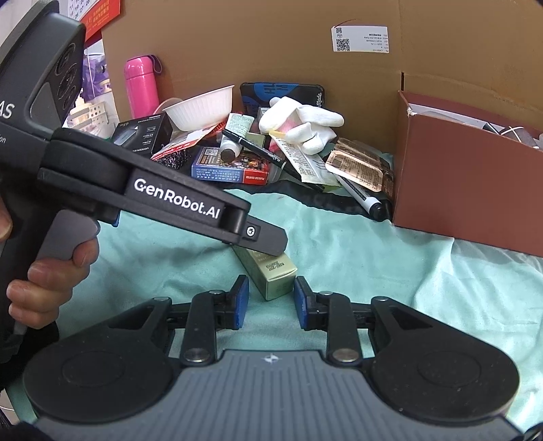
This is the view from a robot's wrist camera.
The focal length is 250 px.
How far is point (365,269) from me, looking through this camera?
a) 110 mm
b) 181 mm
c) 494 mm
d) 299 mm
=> b
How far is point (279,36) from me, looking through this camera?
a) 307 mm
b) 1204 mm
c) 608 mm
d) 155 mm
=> a
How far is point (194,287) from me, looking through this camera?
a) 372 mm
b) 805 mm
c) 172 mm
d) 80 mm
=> c
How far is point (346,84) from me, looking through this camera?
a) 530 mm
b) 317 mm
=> b
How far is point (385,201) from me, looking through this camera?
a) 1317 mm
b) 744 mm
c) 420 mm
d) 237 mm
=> d
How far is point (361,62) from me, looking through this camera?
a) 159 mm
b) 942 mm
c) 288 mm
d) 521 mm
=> c
